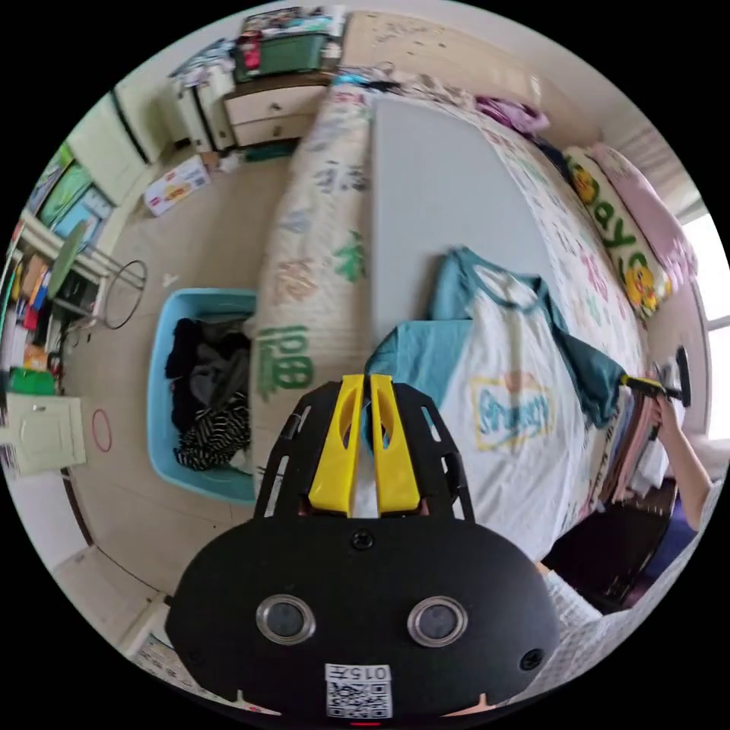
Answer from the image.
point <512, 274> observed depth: 304 millimeters
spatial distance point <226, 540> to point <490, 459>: 315 millimeters
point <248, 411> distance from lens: 465 millimeters
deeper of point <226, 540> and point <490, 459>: Point <490, 459>
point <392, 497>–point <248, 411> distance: 506 millimeters
